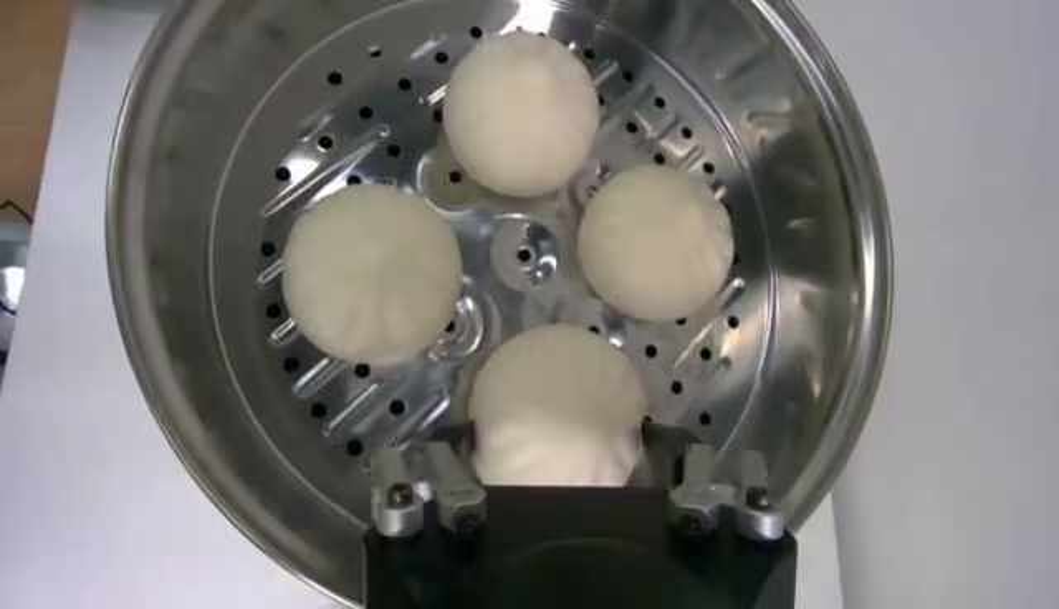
Can I get the width of the round off-white baozi at (373, 272) (centimeters)? A rough figure will do. Just the number.
=> 7
Camera-to-round off-white baozi at (373, 272) range (centimeters)? A rough figure will do. Just the number.
=> 22
